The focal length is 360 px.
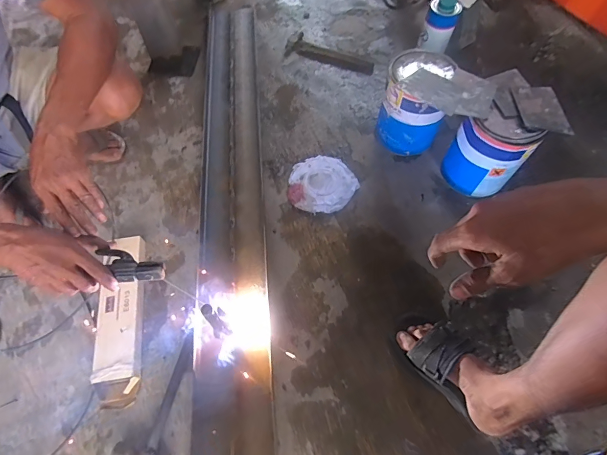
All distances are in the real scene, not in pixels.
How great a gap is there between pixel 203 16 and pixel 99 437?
1237 millimetres

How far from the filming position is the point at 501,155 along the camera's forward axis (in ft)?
2.484

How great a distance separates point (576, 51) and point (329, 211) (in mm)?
945

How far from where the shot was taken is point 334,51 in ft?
3.693

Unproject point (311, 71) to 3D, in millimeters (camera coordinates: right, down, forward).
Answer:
(25, -483, 1107)

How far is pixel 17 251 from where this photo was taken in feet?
1.651

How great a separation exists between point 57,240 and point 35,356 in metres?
0.379

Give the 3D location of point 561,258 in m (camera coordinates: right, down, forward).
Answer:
(0.182, 0.022, 0.252)

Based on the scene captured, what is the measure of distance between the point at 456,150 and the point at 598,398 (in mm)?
577

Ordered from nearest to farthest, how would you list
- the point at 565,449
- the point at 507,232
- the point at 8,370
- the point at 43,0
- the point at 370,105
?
the point at 507,232
the point at 43,0
the point at 565,449
the point at 8,370
the point at 370,105

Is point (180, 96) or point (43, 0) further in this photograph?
point (180, 96)

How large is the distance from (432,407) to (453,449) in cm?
7.4

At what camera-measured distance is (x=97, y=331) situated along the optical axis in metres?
0.719

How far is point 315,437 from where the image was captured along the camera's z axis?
67.3 cm

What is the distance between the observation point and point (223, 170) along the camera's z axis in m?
0.923

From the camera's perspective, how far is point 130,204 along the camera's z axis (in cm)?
90.8

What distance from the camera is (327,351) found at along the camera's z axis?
2.456 ft

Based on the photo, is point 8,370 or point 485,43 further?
point 485,43

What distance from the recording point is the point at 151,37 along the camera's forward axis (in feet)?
3.279

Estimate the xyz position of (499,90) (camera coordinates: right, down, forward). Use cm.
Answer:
(42.1, -29.6, 76.9)

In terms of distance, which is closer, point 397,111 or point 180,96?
point 397,111

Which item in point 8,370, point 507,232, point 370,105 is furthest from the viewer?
point 370,105

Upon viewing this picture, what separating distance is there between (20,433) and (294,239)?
26.04 inches
